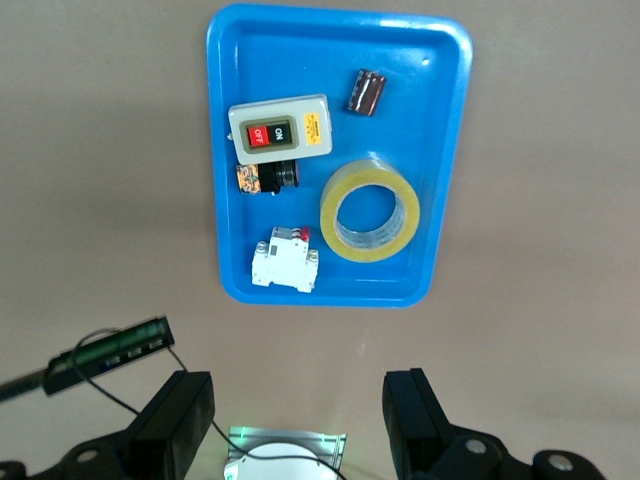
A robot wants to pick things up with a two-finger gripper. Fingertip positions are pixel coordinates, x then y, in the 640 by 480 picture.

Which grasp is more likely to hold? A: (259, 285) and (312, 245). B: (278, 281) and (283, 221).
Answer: B

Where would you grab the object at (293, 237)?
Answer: [[251, 250], [322, 257]]

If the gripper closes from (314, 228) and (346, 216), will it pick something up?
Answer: Yes

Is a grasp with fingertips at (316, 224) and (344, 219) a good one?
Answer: Yes

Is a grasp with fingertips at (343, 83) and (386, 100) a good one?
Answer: Yes

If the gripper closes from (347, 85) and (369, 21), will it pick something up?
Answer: No

